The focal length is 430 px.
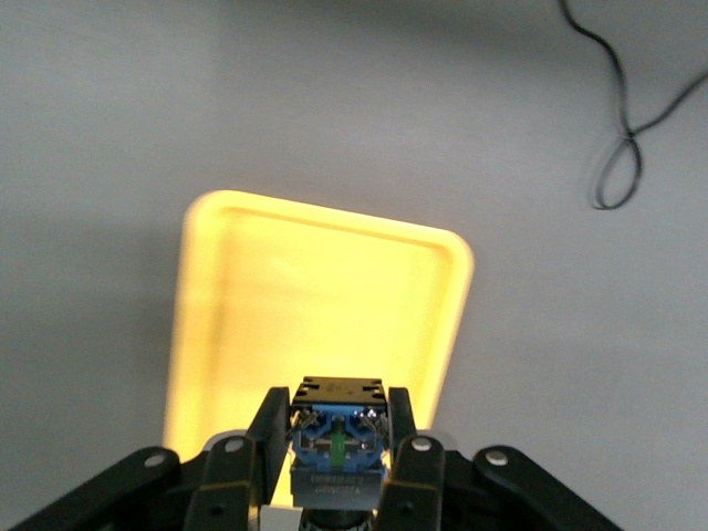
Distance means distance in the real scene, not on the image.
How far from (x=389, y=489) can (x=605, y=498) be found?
0.58 meters

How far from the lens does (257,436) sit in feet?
0.41

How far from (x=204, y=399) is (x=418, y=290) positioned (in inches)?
10.04

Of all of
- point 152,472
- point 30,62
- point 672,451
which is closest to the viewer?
point 152,472

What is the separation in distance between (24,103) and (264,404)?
397 mm

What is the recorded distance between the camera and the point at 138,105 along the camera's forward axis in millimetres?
381

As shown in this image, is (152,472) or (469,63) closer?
(152,472)

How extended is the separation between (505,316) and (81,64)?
469 mm

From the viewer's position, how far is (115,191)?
398 mm

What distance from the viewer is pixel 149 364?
0.44 m

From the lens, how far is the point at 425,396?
449mm

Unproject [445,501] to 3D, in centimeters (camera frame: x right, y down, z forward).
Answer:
(2.2, 5.8, 10.5)

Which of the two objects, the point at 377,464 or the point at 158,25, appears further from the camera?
the point at 158,25

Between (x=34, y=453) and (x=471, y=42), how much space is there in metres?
0.61

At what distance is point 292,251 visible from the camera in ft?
1.38

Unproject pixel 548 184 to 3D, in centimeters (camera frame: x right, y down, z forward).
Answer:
(19.1, -8.3, 42.6)

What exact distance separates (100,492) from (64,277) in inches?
15.42

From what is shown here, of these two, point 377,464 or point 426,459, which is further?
point 377,464

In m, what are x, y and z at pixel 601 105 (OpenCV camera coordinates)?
(0.236, -0.156, 0.411)

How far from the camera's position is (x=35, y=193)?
393mm

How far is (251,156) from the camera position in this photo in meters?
0.40

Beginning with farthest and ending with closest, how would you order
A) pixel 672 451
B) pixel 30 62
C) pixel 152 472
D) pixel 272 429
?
pixel 672 451 → pixel 30 62 → pixel 272 429 → pixel 152 472

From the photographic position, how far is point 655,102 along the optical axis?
0.41 metres
